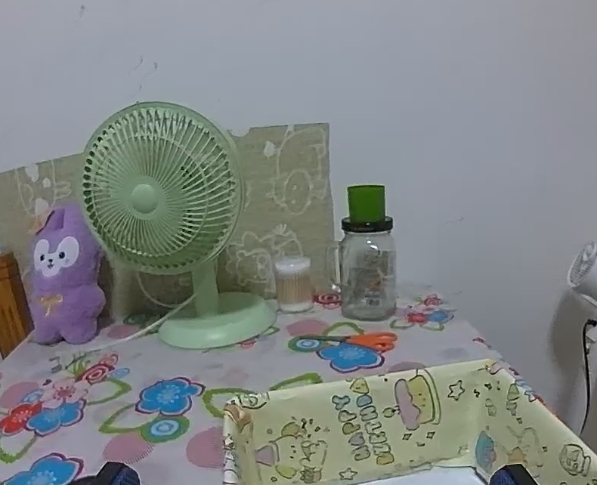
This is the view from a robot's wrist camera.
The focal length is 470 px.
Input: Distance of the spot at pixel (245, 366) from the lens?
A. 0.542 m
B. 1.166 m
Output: A
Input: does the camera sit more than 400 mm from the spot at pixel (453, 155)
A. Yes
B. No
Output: A
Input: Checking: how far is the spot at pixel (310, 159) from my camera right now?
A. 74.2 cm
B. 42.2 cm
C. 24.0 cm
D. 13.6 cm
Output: A
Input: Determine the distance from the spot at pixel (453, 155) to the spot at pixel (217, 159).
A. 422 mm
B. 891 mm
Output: A
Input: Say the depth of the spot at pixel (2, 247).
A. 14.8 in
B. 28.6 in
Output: B
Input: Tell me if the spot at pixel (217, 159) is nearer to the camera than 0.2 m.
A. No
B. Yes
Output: A
